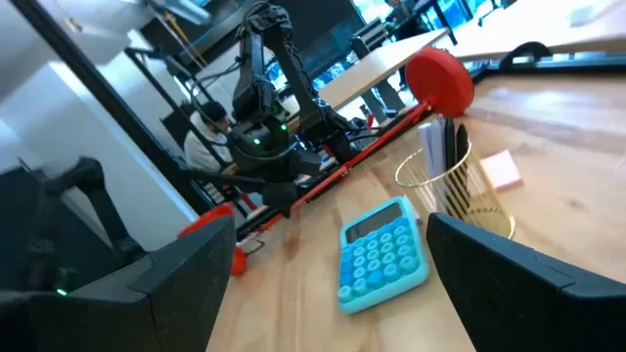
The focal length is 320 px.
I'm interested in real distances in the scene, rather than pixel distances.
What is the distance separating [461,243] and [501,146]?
1.433 ft

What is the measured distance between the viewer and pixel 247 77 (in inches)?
22.91

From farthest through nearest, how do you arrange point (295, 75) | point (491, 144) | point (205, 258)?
point (295, 75) → point (491, 144) → point (205, 258)

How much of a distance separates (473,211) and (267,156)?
13.82 inches

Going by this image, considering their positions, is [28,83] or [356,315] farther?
[28,83]

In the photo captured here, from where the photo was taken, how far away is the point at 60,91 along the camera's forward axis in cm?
351.5

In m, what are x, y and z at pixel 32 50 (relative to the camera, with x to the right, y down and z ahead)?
(-2.975, -1.327, 3.362)

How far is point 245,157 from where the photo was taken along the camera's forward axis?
1.779ft

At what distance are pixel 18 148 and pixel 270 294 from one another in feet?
14.61

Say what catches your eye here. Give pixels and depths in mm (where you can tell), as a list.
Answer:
- turquoise calculator (383, 254): 375 mm
- gold wire pen cup (452, 191)

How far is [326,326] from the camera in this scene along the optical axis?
37.4cm

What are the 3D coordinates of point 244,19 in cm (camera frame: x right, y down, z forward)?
(-14.0, -31.8, 64.8)

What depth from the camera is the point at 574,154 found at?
1.169 feet

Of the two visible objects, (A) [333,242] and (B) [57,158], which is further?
(B) [57,158]

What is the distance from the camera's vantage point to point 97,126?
3.65m

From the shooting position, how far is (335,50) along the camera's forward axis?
458.9 cm

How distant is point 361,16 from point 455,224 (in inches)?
194.38

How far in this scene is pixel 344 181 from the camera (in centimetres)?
71.2
